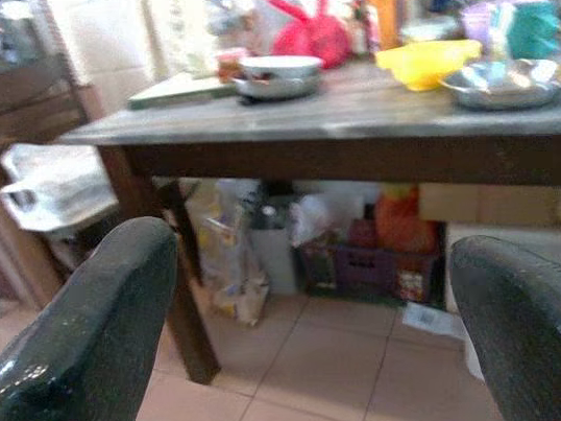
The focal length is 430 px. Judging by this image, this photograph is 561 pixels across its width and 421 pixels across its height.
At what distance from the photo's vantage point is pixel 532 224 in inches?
37.77

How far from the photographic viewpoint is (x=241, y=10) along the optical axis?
109.2 cm

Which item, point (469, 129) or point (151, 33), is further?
point (151, 33)

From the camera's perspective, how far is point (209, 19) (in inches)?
40.18

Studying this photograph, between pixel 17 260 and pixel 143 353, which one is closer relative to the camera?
pixel 143 353

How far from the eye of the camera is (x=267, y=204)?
4.315 feet

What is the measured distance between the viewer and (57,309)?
64 mm

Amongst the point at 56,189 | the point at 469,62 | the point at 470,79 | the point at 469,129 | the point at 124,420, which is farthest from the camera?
the point at 56,189

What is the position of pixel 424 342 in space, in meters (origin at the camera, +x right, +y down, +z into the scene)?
(0.381, 0.347, 1.101)

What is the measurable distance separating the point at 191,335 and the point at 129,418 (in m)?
0.997

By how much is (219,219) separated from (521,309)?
1.110 meters

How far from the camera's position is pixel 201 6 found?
104.5cm

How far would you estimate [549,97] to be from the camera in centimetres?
46.1

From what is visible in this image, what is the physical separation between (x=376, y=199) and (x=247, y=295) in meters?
0.476

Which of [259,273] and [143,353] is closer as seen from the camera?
[143,353]

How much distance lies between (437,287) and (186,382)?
73.6 centimetres

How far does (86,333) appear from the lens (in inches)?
2.37

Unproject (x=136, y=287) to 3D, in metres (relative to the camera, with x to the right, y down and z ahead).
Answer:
(-0.025, 0.013, 0.074)

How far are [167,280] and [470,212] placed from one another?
1031mm

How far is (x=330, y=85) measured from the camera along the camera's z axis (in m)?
0.778

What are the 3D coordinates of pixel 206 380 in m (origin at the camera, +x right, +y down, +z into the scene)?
(-0.191, 0.442, 1.094)

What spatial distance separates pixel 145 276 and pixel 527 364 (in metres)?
0.069

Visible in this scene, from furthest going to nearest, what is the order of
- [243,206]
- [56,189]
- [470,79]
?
[243,206], [56,189], [470,79]
